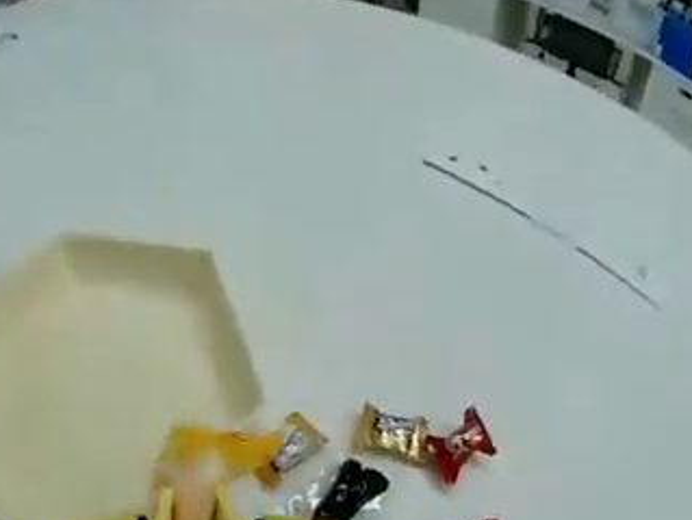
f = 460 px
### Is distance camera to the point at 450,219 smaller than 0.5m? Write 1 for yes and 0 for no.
1

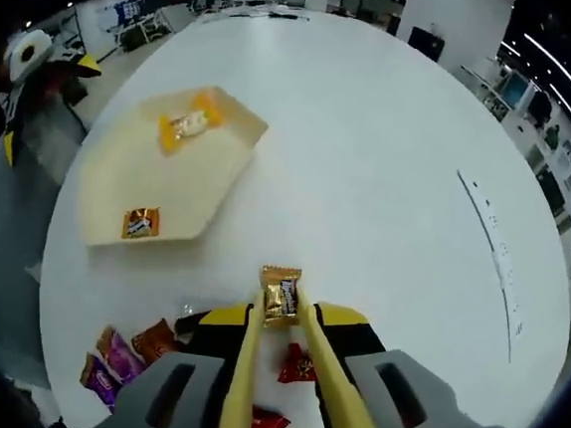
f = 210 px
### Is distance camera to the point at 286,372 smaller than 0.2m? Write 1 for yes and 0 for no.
1

